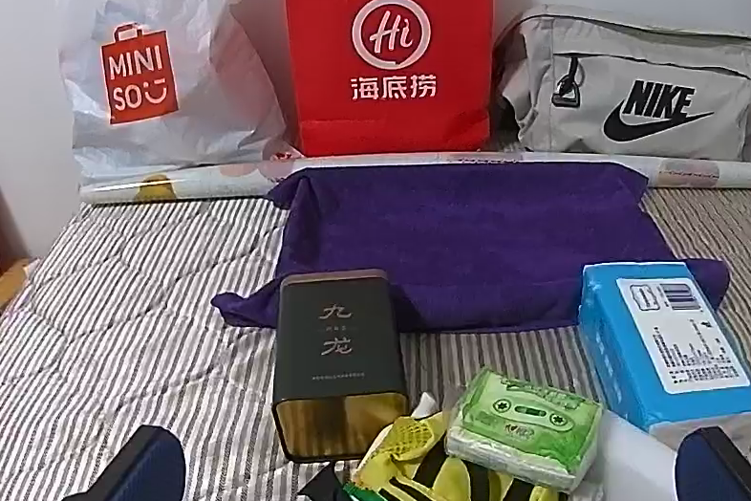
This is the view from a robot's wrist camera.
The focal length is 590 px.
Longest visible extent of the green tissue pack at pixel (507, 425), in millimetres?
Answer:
Roughly 78 millimetres at its longest.
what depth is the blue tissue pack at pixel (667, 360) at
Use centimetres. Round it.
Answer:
Around 35 centimetres.
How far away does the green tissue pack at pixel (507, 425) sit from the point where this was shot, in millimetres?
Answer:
That's 298 millimetres.
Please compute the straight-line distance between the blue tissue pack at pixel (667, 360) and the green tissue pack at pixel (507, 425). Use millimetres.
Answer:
Estimated: 125 millimetres.
